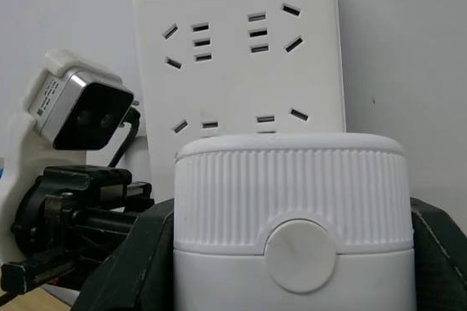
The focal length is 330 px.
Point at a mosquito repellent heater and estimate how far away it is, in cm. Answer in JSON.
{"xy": [289, 238], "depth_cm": 6.6}
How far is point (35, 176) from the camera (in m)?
0.156
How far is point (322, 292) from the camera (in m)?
0.066
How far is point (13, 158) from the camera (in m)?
0.147
